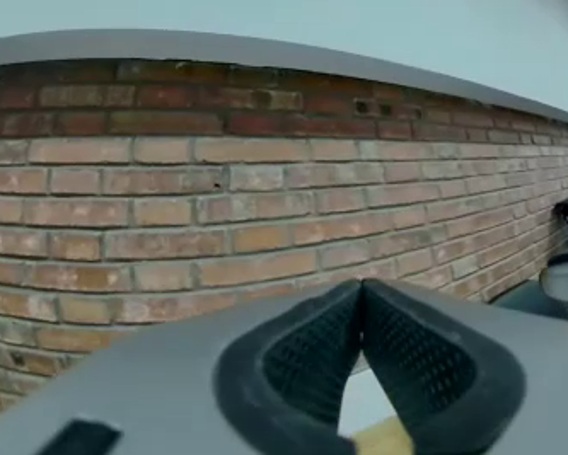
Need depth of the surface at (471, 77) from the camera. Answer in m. 0.472 meters
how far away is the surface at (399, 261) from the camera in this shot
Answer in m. 0.580 meters
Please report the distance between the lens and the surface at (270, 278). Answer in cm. 52.6 centimeters
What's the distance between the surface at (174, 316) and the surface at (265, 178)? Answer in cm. 31.2 centimeters
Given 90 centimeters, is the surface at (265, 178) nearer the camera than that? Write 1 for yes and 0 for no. 1
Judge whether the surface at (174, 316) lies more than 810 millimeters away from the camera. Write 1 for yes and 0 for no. 0
